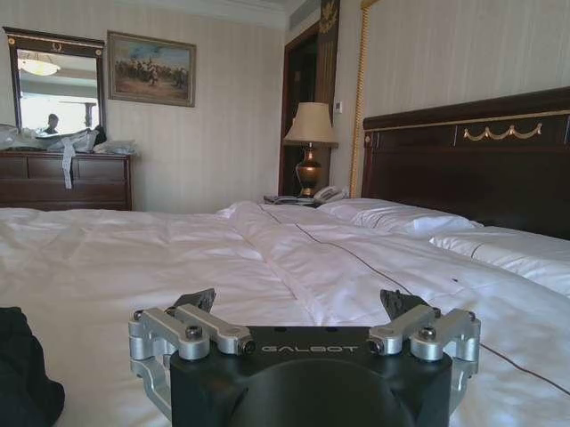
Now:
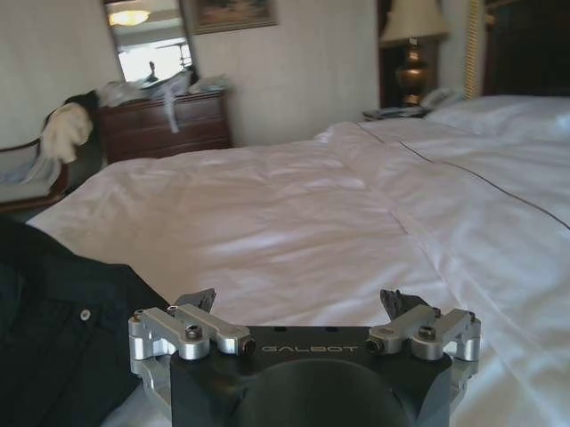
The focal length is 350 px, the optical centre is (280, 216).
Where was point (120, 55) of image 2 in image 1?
[20, 100]
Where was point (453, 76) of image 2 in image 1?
[340, 177]
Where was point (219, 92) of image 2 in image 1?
[126, 157]
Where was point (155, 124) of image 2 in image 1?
[46, 175]
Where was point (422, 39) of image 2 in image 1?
[316, 144]
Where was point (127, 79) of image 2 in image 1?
[23, 125]
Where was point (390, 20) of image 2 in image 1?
[294, 124]
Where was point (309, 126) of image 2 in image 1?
[212, 203]
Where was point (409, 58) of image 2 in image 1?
[307, 157]
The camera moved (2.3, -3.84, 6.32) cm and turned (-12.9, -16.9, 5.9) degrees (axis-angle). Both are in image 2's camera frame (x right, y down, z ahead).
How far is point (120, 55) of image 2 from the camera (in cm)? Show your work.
In image 1: (20, 100)
Lens distortion: small
Without the rotation = (20, 100) rotated by (12.9, 16.9, -5.9) degrees = (127, 53)
Disparity in x = 127 − 120 = 7 px, too small to triangulate
Depth ≈ 326.5 cm
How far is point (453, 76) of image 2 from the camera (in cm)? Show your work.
In image 1: (340, 177)
Lens distortion: small
Without the rotation = (340, 177) rotated by (12.9, 16.9, -5.9) degrees = (453, 71)
Disparity in y = 71 − 76 = -5 px, too small to triangulate
Depth ≈ 230.3 cm
